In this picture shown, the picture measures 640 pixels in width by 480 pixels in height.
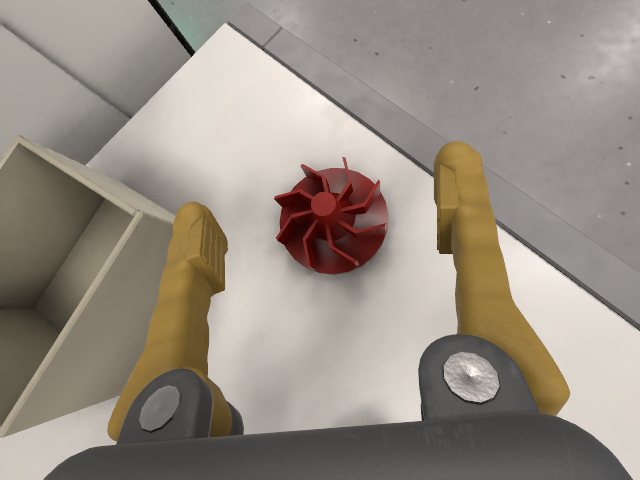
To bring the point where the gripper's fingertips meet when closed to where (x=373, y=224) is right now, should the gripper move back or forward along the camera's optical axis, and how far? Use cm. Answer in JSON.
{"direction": "forward", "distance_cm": 4.4}

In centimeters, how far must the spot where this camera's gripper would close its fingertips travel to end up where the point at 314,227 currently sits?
3.8

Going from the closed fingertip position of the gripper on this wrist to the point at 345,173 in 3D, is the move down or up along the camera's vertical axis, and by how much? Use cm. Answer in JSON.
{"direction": "up", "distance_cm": 2.5}

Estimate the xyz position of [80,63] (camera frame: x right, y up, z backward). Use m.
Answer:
(-0.191, 0.140, -0.228)

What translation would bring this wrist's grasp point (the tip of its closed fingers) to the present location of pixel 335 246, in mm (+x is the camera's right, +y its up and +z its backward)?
(10, -23, -43)

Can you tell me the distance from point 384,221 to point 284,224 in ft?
0.214

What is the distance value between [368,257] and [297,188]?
67mm

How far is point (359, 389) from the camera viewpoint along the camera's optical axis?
16.7 centimetres

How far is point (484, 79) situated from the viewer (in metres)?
0.974

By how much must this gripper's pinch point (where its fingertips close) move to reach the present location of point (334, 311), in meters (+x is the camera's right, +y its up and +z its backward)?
(0.009, -0.064, -0.044)

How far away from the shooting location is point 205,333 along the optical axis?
3.78 inches

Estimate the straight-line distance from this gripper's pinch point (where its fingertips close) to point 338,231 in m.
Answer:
0.043

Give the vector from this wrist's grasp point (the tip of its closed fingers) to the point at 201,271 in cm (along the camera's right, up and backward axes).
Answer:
(-4.5, -3.1, 2.4)

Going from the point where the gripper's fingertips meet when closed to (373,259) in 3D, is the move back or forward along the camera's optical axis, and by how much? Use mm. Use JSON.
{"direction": "forward", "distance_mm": 46}

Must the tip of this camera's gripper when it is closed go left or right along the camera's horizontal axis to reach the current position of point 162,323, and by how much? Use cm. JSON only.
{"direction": "left", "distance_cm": 4.7}

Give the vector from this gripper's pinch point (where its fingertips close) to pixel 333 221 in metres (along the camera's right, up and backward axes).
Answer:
(0.008, -0.008, -0.033)

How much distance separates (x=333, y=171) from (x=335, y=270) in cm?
6.7

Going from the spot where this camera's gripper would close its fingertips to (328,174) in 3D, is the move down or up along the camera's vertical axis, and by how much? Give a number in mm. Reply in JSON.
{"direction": "up", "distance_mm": 25}

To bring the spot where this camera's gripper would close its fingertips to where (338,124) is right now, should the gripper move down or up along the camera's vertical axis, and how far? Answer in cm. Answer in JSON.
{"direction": "up", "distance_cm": 6.4}

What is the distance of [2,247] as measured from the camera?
0.611ft
